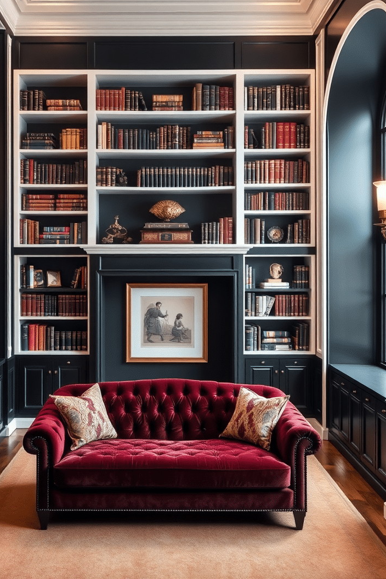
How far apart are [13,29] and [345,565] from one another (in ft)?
17.0

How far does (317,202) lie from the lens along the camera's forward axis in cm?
551

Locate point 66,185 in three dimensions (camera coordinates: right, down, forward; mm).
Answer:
(-1247, -1020, 5480)

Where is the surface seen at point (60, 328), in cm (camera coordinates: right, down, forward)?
(-134, 39, 577)

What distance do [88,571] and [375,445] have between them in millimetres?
2127

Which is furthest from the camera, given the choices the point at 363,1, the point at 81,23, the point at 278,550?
the point at 81,23

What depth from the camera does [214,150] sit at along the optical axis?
5.48 m

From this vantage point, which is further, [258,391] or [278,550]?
[258,391]

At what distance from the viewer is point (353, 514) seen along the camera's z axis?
12.6 feet

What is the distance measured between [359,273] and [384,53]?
76.6 inches

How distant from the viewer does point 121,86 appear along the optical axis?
18.7ft

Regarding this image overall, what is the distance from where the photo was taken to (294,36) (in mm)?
5539

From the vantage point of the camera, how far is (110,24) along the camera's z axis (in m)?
5.36

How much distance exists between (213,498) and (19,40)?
14.9ft

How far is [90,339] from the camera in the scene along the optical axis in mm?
5522

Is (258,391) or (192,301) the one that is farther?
(192,301)

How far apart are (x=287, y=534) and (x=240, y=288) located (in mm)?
2495

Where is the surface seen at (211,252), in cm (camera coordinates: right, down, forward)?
(18, -36, 549)

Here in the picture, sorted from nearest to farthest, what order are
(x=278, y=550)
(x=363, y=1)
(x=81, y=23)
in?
(x=278, y=550), (x=363, y=1), (x=81, y=23)

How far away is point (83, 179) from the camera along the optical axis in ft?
18.2

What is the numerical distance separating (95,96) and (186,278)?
201 centimetres

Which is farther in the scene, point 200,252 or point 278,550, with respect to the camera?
point 200,252

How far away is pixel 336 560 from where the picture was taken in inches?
128
